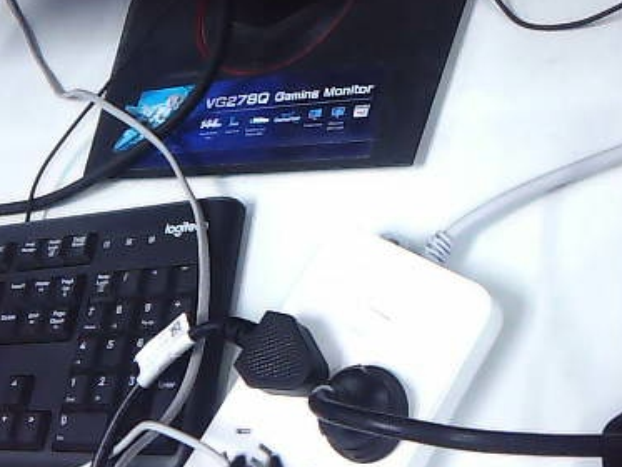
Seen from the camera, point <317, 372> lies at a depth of 0.322 m.
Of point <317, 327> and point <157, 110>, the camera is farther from point <157, 110>.
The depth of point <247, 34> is 0.477 m.
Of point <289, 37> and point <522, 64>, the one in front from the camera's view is point <522, 64>.
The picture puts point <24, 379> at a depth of 0.426 m.
